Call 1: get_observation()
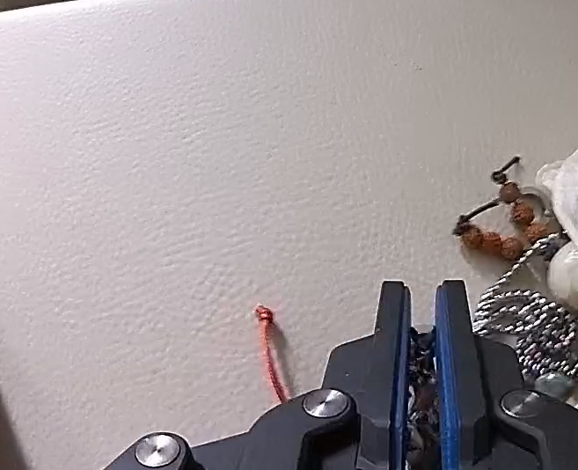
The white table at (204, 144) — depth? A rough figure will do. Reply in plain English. 154 mm or so.
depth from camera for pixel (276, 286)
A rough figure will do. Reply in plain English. Looks like 142 mm.
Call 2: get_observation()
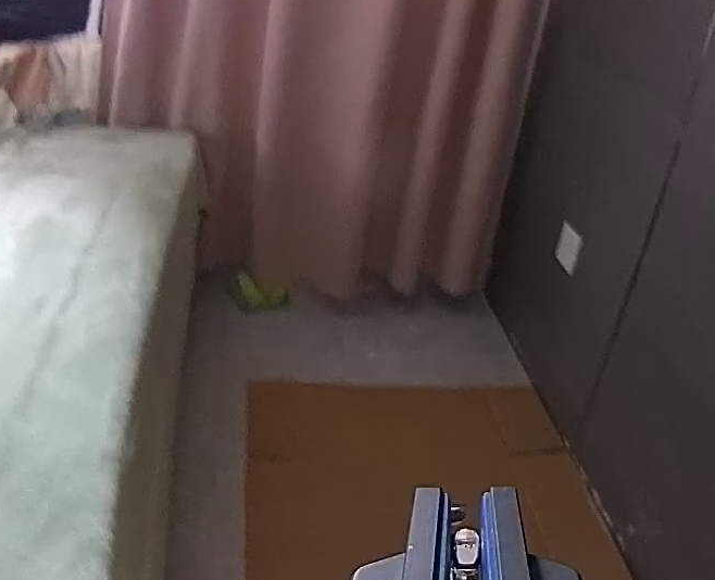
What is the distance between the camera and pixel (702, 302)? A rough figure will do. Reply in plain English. 934 mm or so.
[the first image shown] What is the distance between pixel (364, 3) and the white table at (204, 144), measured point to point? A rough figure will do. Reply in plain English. It comes to 73 mm.
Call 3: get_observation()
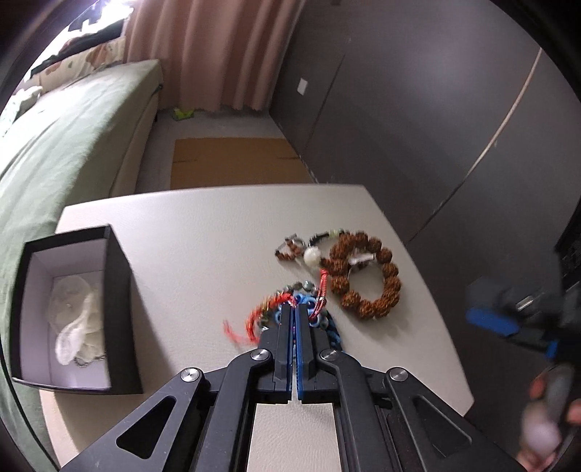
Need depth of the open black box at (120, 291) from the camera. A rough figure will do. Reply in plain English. About 127 mm.
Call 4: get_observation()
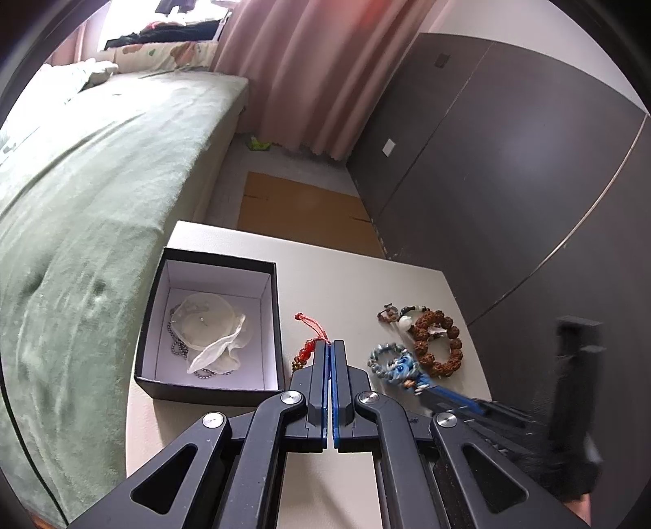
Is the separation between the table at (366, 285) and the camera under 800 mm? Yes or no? yes
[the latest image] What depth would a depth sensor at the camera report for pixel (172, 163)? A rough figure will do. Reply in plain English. I'd say 342 mm.
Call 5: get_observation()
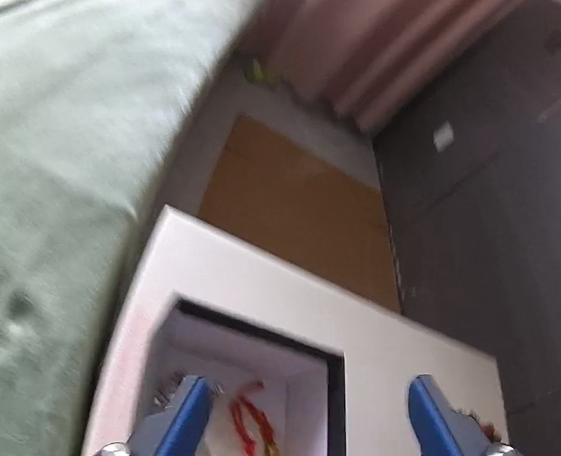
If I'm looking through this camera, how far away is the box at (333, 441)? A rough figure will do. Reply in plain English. Approximately 163 mm.
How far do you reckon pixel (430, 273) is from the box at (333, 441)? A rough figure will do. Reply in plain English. 961 mm
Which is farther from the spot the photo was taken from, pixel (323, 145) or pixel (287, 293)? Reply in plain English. Farther: pixel (323, 145)
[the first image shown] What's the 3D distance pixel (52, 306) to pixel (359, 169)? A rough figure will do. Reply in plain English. Roughly 95 mm.
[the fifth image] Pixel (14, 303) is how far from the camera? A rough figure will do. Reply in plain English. The depth is 161 mm.
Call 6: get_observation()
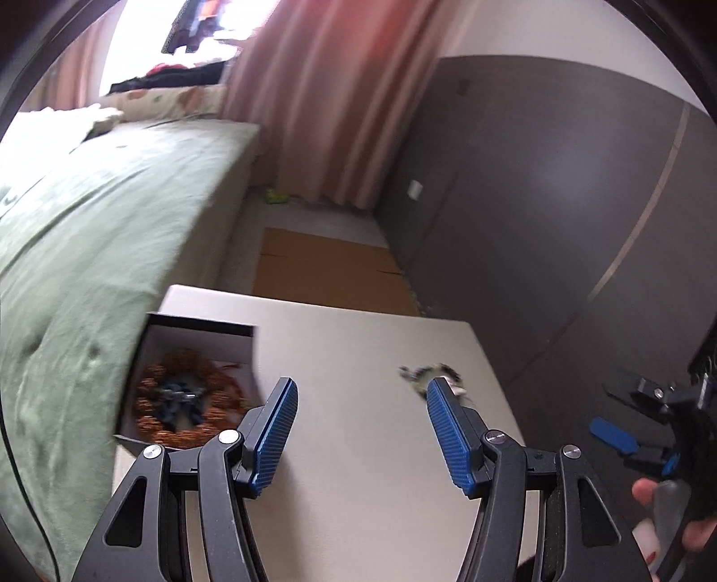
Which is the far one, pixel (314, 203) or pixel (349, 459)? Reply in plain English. It would be pixel (314, 203).
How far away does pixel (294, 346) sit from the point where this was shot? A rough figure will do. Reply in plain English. Maybe 289 mm.
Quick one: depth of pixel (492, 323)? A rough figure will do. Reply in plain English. 775 mm from the camera.
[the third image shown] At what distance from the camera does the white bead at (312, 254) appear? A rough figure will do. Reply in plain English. Estimated at 205 mm.
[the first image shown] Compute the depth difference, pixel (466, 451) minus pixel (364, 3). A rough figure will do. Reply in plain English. Something like -95 mm.
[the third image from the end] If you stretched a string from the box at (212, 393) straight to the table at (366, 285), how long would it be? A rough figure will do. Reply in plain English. My estimate is 240 mm.
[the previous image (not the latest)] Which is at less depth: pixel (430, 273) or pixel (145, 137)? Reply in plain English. The nearer one is pixel (145, 137).
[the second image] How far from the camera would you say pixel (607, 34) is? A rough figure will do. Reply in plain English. Roughly 1255 mm from the viewpoint.
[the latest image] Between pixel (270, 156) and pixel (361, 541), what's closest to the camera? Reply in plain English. Pixel (361, 541) is nearer.
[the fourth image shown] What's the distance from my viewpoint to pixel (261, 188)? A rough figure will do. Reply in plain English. Roughly 1130 mm from the viewpoint.
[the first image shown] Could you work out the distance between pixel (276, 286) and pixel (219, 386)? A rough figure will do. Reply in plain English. About 30 mm apart.
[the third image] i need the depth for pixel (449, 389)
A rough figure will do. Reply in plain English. It's 171 mm away.
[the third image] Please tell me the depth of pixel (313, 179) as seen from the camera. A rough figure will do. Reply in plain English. The camera is 1062 mm from pixel (313, 179).
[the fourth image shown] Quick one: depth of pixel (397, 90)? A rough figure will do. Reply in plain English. It's roughly 1130 mm from the lens.
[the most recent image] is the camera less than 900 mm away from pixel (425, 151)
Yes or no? no
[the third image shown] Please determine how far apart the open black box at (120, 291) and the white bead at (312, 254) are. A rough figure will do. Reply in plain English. Roughly 167 mm in a straight line.
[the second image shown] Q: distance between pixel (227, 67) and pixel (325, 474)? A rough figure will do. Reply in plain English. Somewhere around 937 mm.
